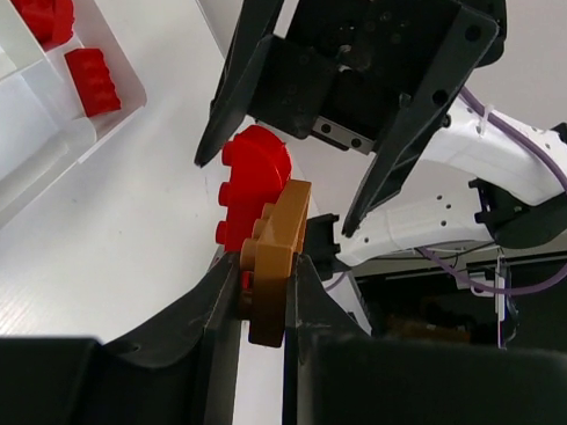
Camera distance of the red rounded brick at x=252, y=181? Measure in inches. 6.4
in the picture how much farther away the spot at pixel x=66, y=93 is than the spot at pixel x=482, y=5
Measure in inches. 5.8
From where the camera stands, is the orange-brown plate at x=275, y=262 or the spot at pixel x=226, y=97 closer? orange-brown plate at x=275, y=262
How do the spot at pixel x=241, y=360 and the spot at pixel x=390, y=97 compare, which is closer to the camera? spot at pixel x=390, y=97
